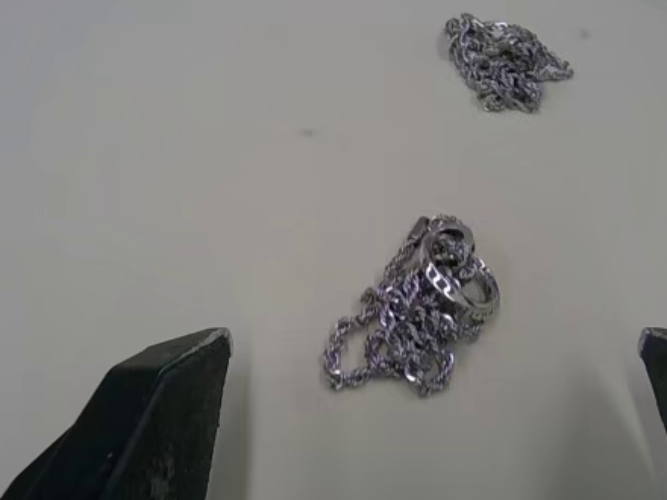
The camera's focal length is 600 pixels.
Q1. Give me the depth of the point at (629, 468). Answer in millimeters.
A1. approximately 99 millimeters

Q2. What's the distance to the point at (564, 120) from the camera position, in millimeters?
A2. approximately 170 millimeters

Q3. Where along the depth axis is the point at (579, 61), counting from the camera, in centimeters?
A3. approximately 19.1 centimeters

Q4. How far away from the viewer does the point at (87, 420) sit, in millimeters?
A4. approximately 68 millimeters

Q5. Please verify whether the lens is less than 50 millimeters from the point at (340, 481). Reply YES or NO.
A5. NO

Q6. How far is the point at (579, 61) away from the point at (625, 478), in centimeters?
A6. approximately 14.1 centimeters

